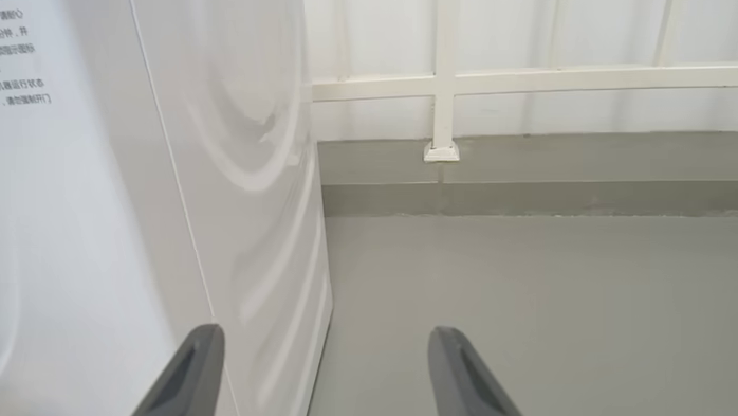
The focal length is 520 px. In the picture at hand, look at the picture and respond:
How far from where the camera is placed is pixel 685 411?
627mm

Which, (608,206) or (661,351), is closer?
(661,351)

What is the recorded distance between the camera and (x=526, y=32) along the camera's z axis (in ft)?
3.696

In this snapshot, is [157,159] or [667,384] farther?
[667,384]

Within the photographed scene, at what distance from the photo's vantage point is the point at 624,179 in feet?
3.477

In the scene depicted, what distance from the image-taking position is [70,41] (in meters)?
0.212

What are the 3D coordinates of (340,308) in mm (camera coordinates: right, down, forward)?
(-48, 163, 838)

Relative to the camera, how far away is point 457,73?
115.4 cm

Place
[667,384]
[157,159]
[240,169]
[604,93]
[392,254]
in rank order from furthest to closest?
[604,93], [392,254], [667,384], [240,169], [157,159]

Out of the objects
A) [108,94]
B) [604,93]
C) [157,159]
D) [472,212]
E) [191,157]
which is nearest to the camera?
[108,94]

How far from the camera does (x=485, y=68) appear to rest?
1.162 metres

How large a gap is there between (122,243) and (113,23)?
10.0 cm

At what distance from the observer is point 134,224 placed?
248 mm

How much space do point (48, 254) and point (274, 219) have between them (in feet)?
0.793

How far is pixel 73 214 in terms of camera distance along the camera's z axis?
244mm

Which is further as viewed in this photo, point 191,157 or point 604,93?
point 604,93

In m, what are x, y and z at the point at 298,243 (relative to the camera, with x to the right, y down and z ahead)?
(-0.081, 0.040, 0.584)

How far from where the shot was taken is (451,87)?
3.707 feet

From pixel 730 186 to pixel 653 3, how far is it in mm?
364

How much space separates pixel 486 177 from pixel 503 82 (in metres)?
0.189

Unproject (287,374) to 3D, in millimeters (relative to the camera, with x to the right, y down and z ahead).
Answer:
(-87, 173, 522)

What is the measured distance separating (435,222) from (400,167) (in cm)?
15.6

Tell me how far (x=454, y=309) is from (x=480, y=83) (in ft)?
1.679
